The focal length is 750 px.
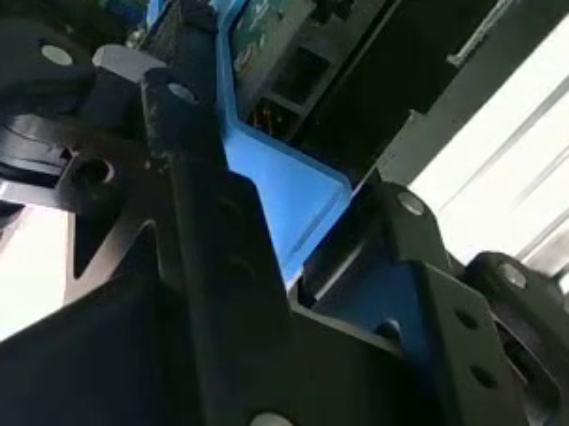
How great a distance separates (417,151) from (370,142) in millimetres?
194

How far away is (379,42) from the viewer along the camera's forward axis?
0.125m

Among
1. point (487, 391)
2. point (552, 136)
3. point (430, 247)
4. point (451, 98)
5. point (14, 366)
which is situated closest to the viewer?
point (14, 366)

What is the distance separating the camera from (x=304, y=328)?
9.0 centimetres

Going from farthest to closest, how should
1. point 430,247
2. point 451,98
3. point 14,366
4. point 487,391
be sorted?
point 451,98 → point 430,247 → point 487,391 → point 14,366

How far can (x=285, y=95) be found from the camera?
0.130 metres

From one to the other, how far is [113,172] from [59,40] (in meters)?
0.022

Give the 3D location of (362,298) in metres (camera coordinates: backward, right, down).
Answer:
(-0.116, 0.011, 0.013)

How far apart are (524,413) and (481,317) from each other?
1.5cm

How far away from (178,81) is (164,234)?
0.039 m

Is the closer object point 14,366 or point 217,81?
point 14,366

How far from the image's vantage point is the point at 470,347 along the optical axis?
3.68 inches

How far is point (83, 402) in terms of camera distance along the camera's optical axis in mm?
68

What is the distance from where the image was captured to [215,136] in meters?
0.109

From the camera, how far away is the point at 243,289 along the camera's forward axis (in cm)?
8.0

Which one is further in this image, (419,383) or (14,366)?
(419,383)

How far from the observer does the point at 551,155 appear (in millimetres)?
548

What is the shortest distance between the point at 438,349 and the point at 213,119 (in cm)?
4.6

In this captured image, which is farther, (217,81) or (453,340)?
(217,81)

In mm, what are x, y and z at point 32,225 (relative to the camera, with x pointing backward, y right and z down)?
(-554, -190, 10)

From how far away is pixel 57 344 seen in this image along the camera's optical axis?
71 mm

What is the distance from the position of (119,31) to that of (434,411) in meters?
0.330

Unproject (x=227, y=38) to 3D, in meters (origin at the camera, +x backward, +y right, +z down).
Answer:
(-0.147, -0.011, -0.035)
